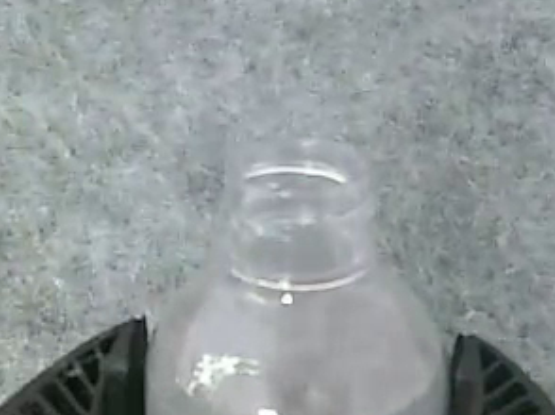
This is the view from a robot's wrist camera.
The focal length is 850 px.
Query: Please verify whether the lens is less than 300 millimetres from pixel (504,340).
Result: Yes
Query: Please verify whether the lens is less than 300 millimetres from pixel (55,380).
Result: Yes
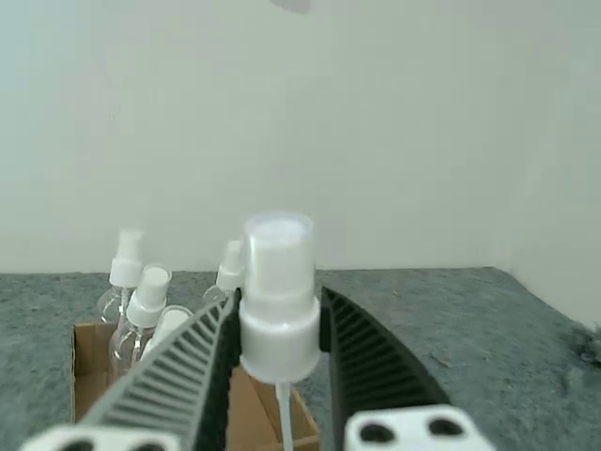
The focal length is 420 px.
Query: Please verify whether the lens is less than 1100 millimetres from the plain white wall at pixel (376,113).
Result: Yes
Query: Please verify whether the lens is less than 410 millimetres from pixel (479,366).
Result: No
